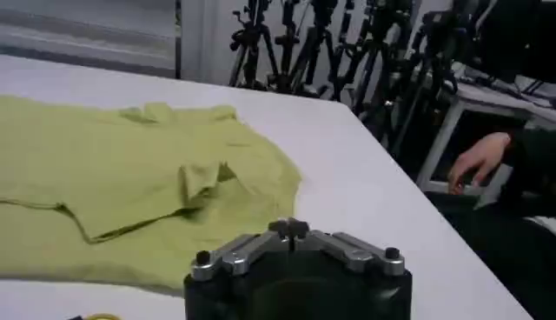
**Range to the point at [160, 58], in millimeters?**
1009 mm

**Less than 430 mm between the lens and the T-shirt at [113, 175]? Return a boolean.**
true

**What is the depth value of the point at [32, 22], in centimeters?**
115.1 cm

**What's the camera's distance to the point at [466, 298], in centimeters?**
24.9 cm

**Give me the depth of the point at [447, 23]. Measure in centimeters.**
117.9 cm

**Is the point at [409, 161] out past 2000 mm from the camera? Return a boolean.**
false

